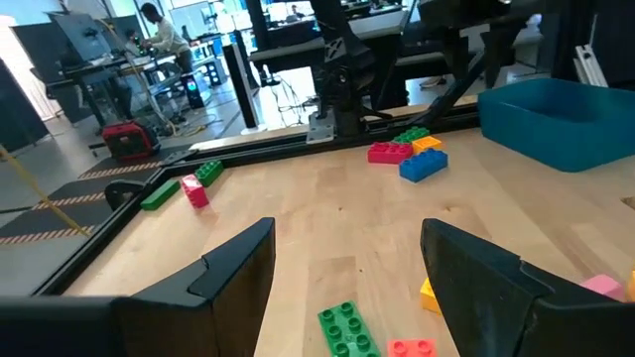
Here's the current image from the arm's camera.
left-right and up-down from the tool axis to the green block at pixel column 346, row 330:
right 1.0 cm; down 13.4 cm
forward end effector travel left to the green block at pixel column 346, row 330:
9.3 cm
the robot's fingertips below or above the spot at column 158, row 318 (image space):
above
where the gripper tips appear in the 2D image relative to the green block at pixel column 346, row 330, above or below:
above
